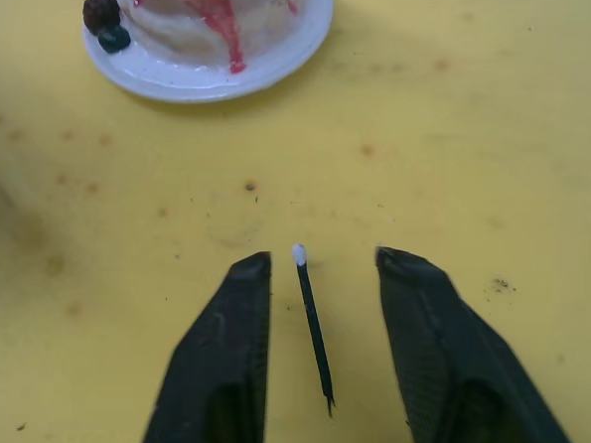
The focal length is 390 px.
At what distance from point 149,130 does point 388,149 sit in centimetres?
10.5

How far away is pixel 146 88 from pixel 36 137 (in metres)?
0.055

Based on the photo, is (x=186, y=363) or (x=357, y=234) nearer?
(x=186, y=363)

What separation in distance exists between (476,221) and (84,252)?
0.149m

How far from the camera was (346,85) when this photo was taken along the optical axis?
18.0 centimetres

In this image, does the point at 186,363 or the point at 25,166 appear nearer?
the point at 186,363

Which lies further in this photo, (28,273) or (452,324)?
(28,273)

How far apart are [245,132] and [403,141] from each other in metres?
0.068

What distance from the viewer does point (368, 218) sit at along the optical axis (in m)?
0.149

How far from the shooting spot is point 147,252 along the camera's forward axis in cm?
14.5

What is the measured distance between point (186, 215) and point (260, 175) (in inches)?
1.33

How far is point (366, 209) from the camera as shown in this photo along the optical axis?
0.151 m

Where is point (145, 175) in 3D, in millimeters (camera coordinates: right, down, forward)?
(-63, -19, 161)

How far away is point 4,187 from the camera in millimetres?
160

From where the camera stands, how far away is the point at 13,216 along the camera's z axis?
15.3cm

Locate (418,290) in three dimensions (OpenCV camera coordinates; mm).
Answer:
(24, 13, 75)

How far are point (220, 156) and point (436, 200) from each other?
90 millimetres

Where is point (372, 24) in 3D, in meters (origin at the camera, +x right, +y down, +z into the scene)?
(0.040, -0.101, 0.199)

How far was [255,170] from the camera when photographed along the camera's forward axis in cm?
16.1

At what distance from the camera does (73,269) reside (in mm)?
143

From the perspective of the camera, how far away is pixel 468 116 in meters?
0.170
